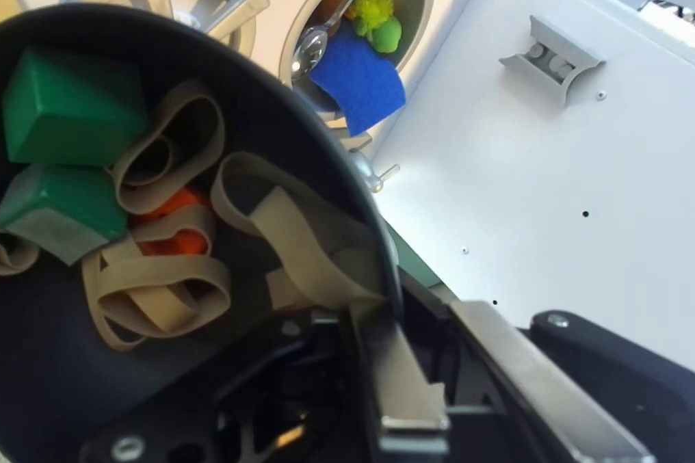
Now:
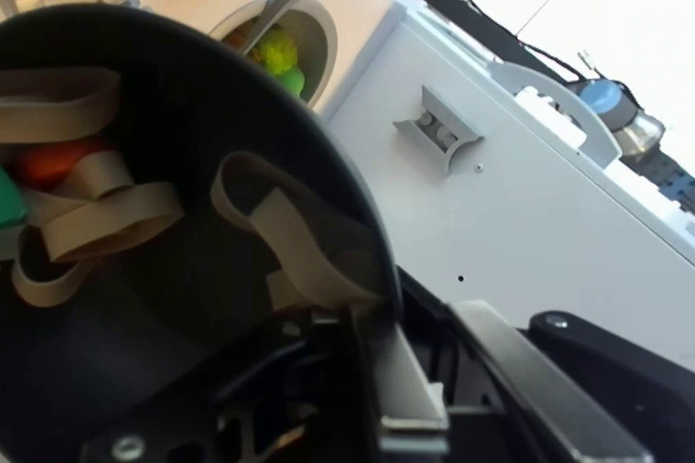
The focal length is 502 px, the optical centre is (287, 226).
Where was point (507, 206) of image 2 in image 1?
[636, 132]
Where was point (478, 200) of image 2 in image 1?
[601, 130]
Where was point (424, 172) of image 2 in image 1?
[537, 107]
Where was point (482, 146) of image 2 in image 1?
[604, 71]
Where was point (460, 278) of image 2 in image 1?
[585, 213]
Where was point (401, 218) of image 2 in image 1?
[514, 159]
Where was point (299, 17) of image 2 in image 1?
out of view
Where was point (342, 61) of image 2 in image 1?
[439, 4]
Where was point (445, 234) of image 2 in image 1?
[565, 170]
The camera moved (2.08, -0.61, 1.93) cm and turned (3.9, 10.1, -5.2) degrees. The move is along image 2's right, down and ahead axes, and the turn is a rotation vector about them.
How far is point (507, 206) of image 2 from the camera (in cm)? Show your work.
Match in image 1: (636, 132)
Lens distortion: small
Without the rotation = (636, 132) rotated by (-3.9, -10.1, 5.2) degrees = (521, 199)
Disparity in x = 521 - 507 = 14 px
Pixels from centre = 521 - 287 = 234 px
Depth = (focal length * move right - pixels from centre * move ahead) / disparity = (502 * 2.08 - 234 * 1.93) / 14 = (1044.16 - 451.62) / 14 = 592.54 / 14 = 42.3 cm
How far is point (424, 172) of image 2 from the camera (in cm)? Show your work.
Match in image 1: (537, 107)
Lens distortion: small
Without the rotation = (537, 107) rotated by (-3.9, -10.1, 5.2) degrees = (440, 167)
Disparity in x = 440 - 424 = 16 px
Pixels from centre = 440 - 287 = 153 px
Depth = (focal length * move right - pixels from centre * move ahead) / disparity = (502 * 2.08 - 153 * 1.93) / 16 = (1044.16 - 295.29) / 16 = 748.87 / 16 = 46.8 cm
